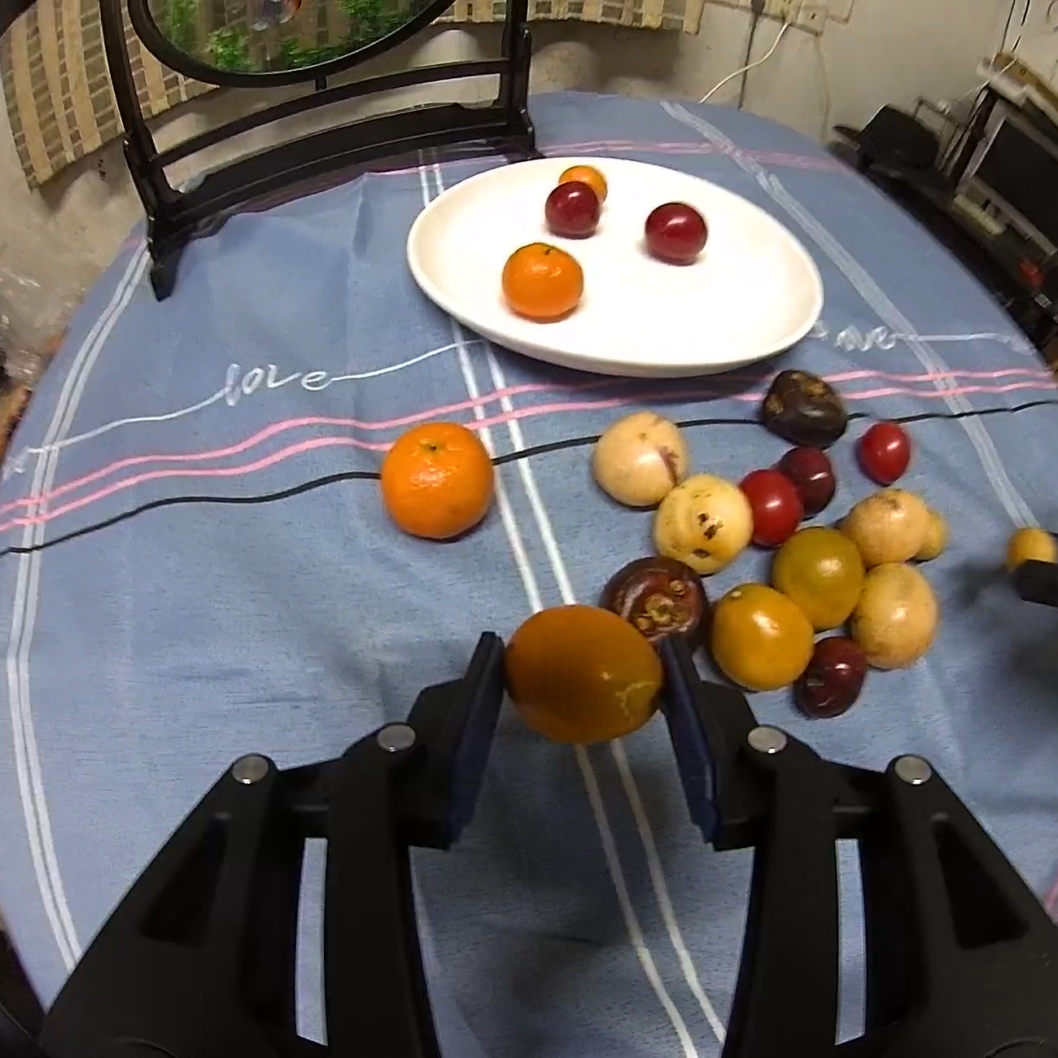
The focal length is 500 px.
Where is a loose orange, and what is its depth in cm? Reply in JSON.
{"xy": [438, 481], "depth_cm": 17.7}
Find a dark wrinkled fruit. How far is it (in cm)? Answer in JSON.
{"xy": [804, 400], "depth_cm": 22.8}
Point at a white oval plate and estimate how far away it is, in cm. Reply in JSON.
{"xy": [743, 326], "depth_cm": 27.2}
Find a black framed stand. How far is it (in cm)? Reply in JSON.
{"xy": [320, 131], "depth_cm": 29.4}
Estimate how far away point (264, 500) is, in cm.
19.6
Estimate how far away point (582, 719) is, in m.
0.104
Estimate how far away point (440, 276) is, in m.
0.251
